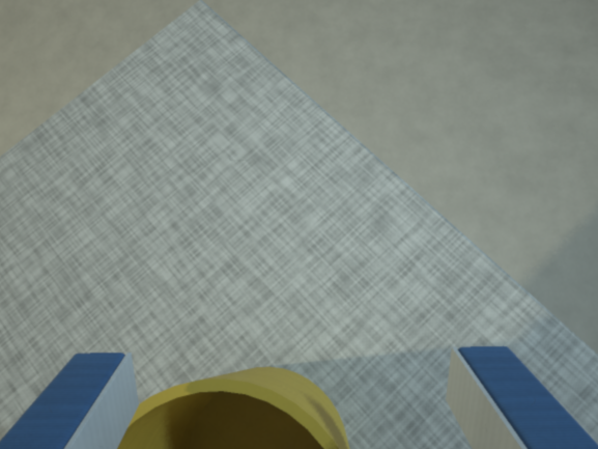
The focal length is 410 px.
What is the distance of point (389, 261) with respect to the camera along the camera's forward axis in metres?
0.206

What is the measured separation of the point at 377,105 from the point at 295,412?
973mm

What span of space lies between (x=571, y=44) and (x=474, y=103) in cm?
28.3

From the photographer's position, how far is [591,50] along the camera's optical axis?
3.299 feet

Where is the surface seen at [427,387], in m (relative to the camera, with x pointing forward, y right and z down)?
(0.188, 0.059, 0.074)

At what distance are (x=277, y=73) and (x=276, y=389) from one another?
18.8 centimetres

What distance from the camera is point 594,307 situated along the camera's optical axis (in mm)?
834

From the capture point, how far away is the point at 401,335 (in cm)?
19.6

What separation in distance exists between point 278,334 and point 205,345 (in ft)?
0.118

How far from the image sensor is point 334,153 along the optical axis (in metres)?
0.226

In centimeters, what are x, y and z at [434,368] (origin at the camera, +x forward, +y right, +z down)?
(19.0, 6.3, 6.6)

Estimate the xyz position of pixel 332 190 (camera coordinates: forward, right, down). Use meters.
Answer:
(0.219, 0.017, -0.018)

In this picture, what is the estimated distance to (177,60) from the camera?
25.0 cm

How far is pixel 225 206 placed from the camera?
22.0cm

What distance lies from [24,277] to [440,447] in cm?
22.2

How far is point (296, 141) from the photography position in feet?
0.752

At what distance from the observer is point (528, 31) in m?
1.032
